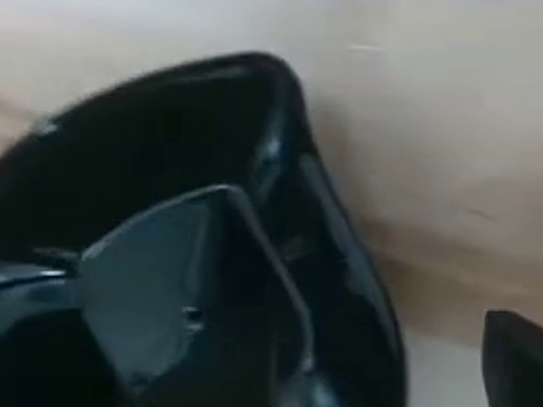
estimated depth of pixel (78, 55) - 0.145 m
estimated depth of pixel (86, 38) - 0.144 m
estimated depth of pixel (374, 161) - 0.129 m
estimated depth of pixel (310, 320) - 0.108 m
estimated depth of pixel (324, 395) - 0.113 m
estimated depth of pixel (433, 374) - 0.136 m
